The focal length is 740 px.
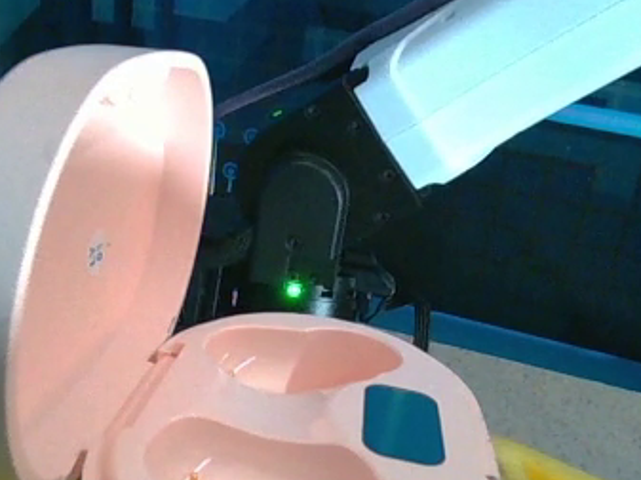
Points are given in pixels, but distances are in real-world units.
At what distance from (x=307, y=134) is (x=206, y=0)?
0.437 m

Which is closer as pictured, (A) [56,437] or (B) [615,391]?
(A) [56,437]

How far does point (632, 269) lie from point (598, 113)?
146 millimetres

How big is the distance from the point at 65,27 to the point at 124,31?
6.5 centimetres

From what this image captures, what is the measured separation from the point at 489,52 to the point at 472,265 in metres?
0.458

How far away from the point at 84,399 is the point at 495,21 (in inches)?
8.73

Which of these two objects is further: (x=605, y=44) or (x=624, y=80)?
(x=624, y=80)

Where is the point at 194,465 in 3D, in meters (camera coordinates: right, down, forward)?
(-0.012, 0.022, 0.072)

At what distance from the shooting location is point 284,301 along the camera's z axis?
0.317 m

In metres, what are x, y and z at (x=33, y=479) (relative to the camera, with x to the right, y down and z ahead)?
(-0.023, 0.019, 0.060)

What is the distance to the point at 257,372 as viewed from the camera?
0.095m

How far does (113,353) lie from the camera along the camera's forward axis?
0.083m

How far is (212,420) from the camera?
73 mm

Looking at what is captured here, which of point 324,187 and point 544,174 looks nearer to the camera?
point 324,187

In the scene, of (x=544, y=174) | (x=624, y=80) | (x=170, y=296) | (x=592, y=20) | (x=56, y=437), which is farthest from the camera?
(x=544, y=174)

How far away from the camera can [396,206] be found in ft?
0.945

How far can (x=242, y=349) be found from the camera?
0.310 ft

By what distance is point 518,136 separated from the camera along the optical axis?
0.643 m

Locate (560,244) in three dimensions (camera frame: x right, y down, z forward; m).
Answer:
(0.214, 0.004, 0.673)

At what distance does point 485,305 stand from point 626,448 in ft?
0.616

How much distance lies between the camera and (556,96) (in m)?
0.267

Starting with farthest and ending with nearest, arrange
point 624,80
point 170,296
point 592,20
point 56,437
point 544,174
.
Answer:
point 544,174
point 624,80
point 592,20
point 170,296
point 56,437

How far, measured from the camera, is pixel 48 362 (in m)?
0.068
